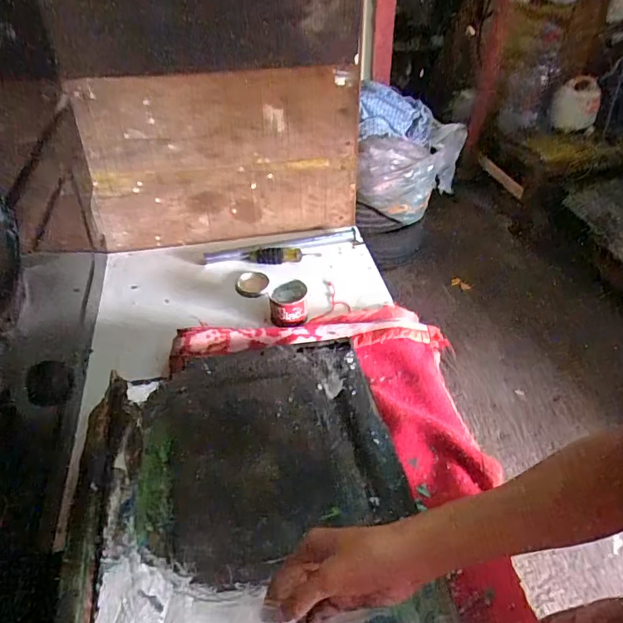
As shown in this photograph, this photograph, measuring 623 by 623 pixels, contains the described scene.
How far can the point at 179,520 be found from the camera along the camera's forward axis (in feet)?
1.805

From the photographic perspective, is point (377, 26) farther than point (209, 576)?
Yes

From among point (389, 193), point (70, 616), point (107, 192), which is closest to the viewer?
point (70, 616)

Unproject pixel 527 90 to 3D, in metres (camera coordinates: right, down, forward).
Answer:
(0.939, -0.961, 2.085)

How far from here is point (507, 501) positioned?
0.416 meters

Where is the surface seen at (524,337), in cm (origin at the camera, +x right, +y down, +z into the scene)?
(74.9, 9.2, 169.0)

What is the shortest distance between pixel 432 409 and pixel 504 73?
192.9 centimetres

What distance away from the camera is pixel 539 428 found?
1.409 metres

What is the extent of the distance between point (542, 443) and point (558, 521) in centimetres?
108.4

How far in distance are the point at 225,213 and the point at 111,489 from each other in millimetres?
618

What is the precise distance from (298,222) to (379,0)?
4.037 ft

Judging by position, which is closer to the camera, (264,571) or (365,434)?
(264,571)

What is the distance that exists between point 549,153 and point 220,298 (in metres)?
1.764

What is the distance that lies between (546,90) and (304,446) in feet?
6.560

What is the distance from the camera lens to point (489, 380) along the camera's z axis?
1.595m

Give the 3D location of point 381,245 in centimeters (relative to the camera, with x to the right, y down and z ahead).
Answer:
(26.0, -24.4, 177.7)

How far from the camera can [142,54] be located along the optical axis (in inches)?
30.82

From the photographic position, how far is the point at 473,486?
0.630 metres

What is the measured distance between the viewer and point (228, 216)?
102.1cm

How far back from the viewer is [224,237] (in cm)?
104.0

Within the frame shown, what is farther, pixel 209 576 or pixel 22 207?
pixel 22 207

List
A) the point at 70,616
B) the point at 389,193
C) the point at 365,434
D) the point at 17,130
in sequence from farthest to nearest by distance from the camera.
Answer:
1. the point at 389,193
2. the point at 17,130
3. the point at 365,434
4. the point at 70,616

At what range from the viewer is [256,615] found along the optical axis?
0.480 m
